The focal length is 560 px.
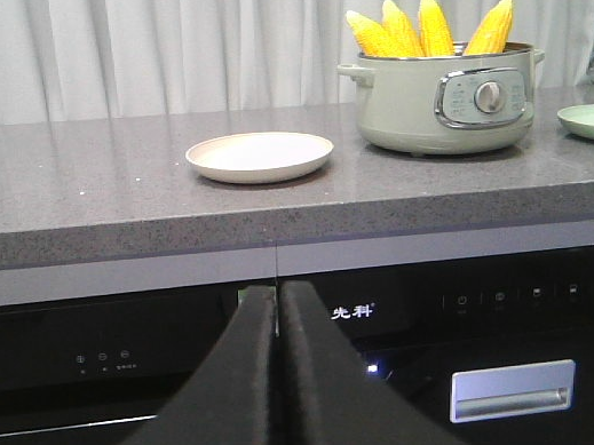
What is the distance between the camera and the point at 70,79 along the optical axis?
113.0cm

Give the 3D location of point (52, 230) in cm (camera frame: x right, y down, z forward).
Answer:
(-25.6, 0.9, 58.8)

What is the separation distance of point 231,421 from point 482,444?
0.803 metres

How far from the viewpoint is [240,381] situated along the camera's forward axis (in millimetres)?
82

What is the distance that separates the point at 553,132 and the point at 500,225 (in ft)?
0.970

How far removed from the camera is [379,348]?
70.9cm

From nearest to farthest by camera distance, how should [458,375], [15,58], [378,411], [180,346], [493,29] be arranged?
1. [378,411]
2. [180,346]
3. [458,375]
4. [493,29]
5. [15,58]

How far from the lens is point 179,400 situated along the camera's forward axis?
0.077m

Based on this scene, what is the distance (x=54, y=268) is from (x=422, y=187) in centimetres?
41.9

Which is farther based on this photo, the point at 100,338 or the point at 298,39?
the point at 298,39

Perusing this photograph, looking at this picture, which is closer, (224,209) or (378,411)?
(378,411)

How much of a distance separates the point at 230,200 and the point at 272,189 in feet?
0.184

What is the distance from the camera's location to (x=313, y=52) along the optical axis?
1.162 meters

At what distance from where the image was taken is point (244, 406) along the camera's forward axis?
7.5cm

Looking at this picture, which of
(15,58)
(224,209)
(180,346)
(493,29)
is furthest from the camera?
(15,58)

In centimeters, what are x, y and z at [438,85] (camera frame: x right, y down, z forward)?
(17.6, -17.1, 70.4)

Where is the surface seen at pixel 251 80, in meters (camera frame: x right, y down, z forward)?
(-0.097, -0.299, 1.173)

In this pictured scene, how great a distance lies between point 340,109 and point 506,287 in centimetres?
56.3

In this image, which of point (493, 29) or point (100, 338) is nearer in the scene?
point (100, 338)

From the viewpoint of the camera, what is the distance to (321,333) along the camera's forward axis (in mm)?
95

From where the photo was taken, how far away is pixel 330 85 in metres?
1.211

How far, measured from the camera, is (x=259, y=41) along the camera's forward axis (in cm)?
114.6

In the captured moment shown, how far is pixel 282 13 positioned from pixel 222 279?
2.327 feet
